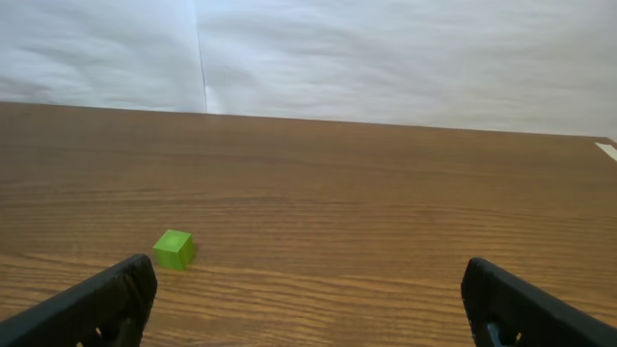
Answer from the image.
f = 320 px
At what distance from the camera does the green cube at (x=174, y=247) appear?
299 millimeters

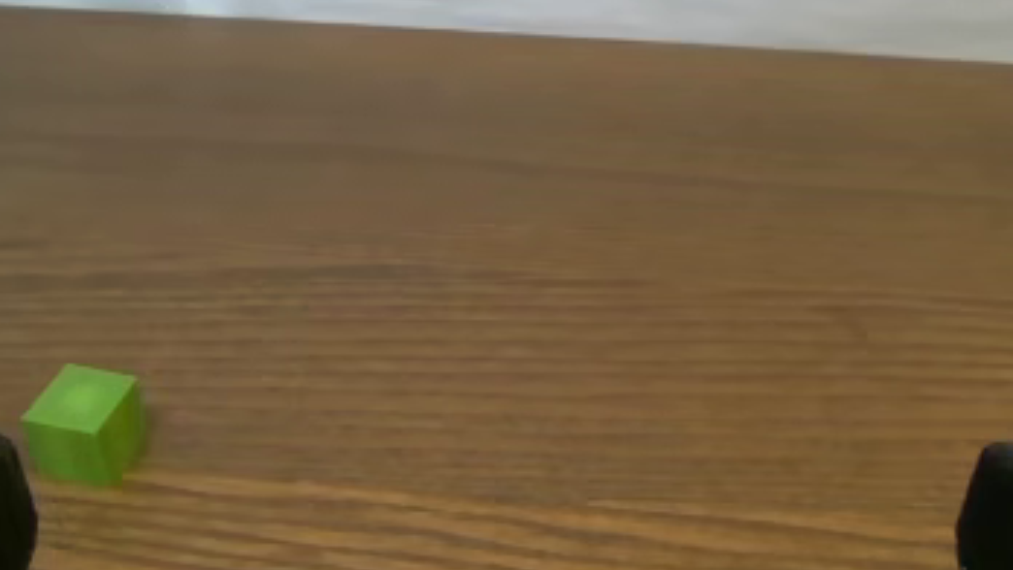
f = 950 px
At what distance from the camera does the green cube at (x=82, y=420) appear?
298 millimeters

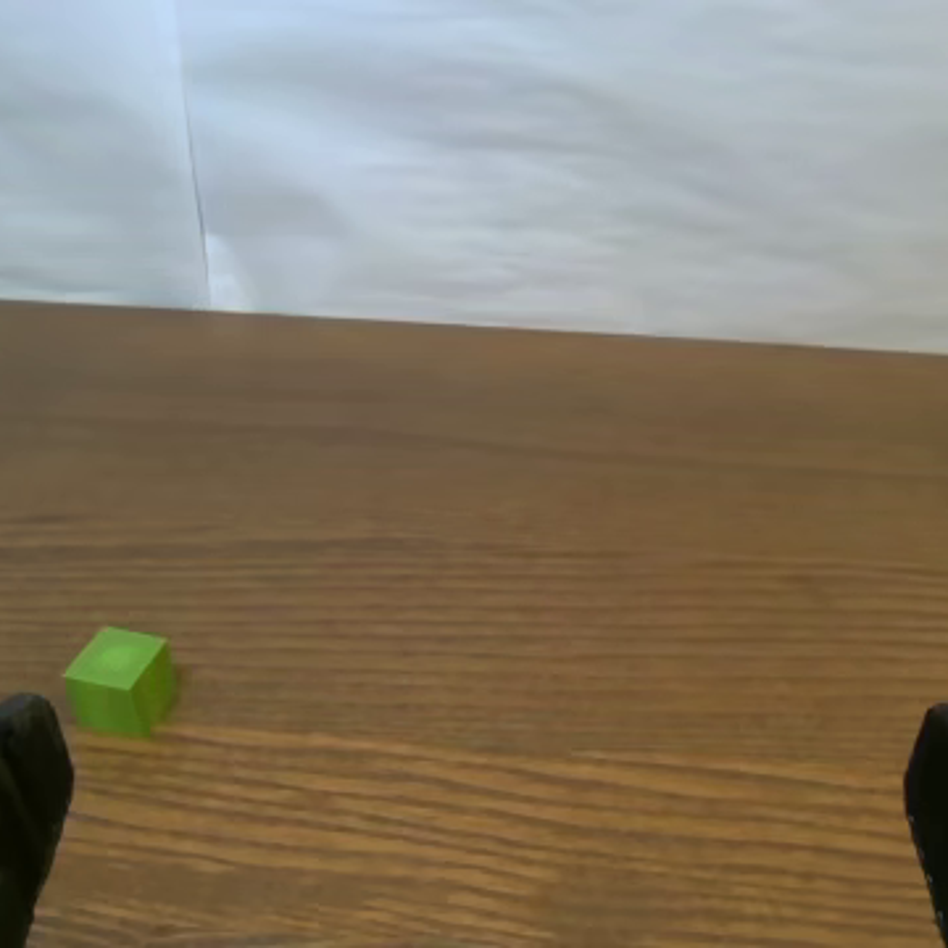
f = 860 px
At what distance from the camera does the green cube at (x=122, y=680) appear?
297 millimeters

